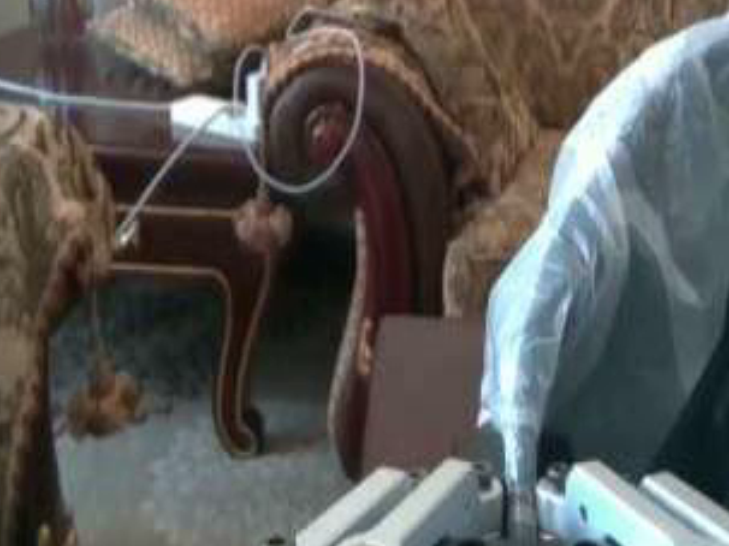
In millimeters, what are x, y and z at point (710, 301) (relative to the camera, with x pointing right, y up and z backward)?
(98, -6, -212)

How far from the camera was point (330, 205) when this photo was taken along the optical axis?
1.364 meters

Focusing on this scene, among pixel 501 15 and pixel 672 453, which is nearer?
pixel 672 453

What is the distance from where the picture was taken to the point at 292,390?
1.723m

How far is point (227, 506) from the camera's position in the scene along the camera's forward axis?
1492 millimetres

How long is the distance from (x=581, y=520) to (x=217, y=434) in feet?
4.837

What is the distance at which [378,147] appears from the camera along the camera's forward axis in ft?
4.332

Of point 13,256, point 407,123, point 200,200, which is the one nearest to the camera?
point 13,256

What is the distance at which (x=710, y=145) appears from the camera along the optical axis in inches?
8.37

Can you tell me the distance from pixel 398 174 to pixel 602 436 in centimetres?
113.8

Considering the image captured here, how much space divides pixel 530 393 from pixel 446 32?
1307 millimetres

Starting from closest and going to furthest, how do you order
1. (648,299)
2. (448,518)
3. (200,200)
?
1. (448,518)
2. (648,299)
3. (200,200)

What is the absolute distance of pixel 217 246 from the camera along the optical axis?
58.15 inches

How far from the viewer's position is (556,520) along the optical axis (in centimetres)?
15.8

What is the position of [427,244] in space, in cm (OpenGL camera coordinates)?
(11.3, 4.0, -137.8)

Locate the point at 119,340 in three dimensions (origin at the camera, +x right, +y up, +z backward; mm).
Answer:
(-549, -109, -1880)

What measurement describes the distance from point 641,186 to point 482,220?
46.50 inches

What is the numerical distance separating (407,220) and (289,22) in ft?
1.730

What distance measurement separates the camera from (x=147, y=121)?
5.053 ft

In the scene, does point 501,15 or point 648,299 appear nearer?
point 648,299

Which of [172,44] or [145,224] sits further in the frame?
[172,44]

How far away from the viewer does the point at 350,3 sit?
1488 mm
